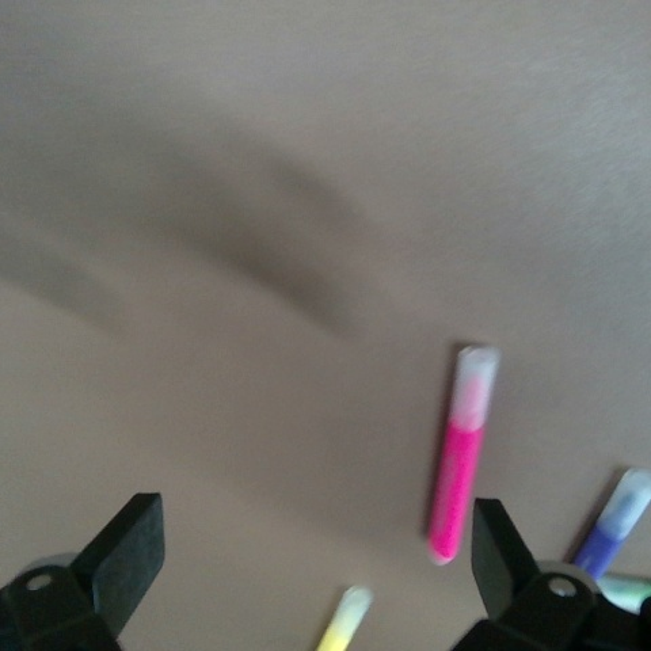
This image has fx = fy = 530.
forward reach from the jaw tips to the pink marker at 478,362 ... 6.1 cm
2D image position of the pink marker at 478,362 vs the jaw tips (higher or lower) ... Higher
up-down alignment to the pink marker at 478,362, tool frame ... Up by 4.4 cm
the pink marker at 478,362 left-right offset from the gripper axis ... Right by 6.4 cm
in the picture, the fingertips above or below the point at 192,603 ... Above
